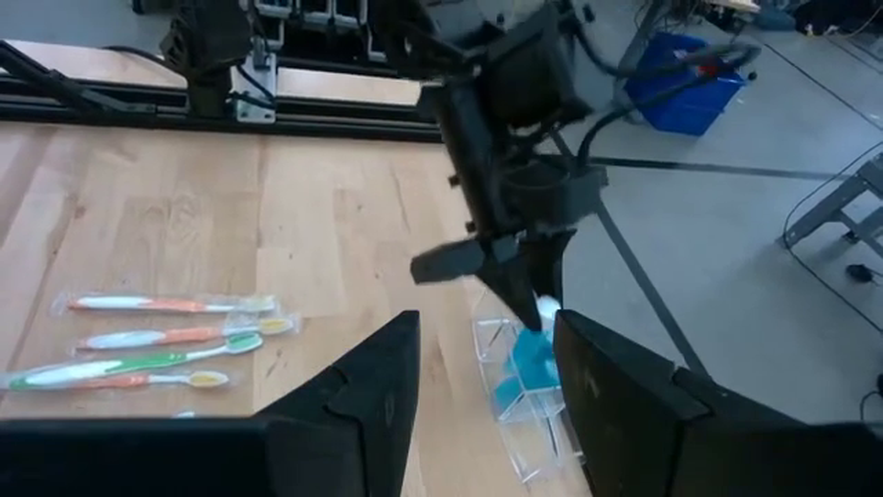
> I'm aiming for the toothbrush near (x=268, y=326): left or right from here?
left
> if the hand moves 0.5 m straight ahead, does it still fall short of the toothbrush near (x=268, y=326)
no
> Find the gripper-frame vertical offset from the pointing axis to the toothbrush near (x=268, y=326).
down 0.172 m
